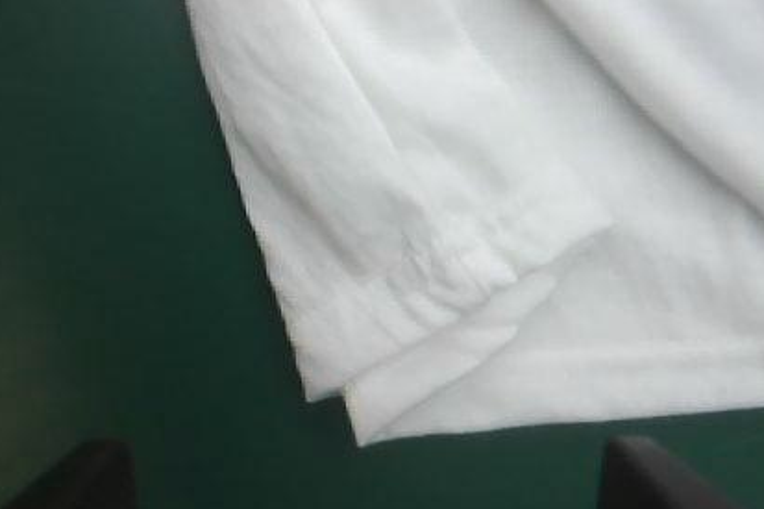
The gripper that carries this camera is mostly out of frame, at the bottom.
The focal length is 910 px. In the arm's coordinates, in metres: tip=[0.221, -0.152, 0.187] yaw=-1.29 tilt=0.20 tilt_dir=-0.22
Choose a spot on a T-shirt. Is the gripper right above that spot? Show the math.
T-shirt: pixel (596, 141)
Going straight down, the gripper lands at: (329, 319)
Gap right in the image ≈ 0.067 m
Gap up in the image ≈ 0.040 m
Image right, in the arm's axes = (cos(yaw), sin(yaw)) = (cos(-1.29), sin(-1.29)) = (0.277, -0.961)
Image up, in the arm's axes = (-sin(yaw), cos(yaw)) = (0.961, 0.277)
Move = gap right × image right + gap up × image up = 0.067 × (0.277, -0.961) + 0.040 × (0.961, 0.277) = (0.057, -0.053) m
Target = tip + move = (0.221, -0.152) + (0.057, -0.053) = (0.278, -0.205) m
Length of the move = √(0.057² + (-0.053)²) = 0.078 m
Lined up (within 0.02 m)? 0.078 ≥ 0.02, so no
